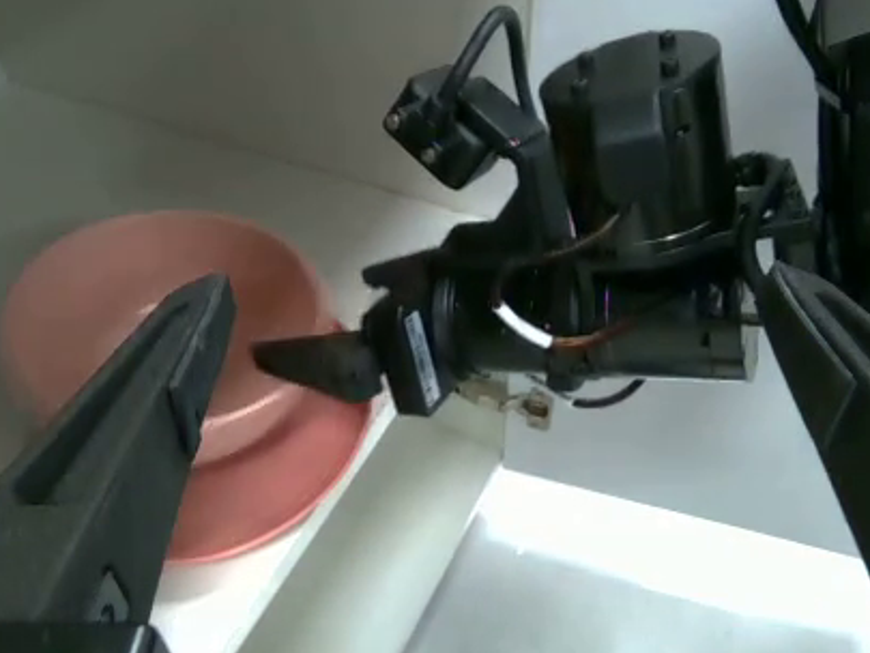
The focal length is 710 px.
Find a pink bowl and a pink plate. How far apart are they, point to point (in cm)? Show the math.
Pink bowl: at (93, 284), depth ≈ 38.7 cm
Pink plate: at (254, 490), depth ≈ 34.8 cm
Offset in the image plane ≈ 14.5 cm
Depth offset = 38.7 - 34.8 = 3.9 cm
Total distance = √(offset in the image plane² + depth offset²) = √(14.5² + 3.9²) = 15.0 cm
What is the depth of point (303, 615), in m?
0.60
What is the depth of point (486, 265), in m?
0.31
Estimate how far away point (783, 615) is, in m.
0.73
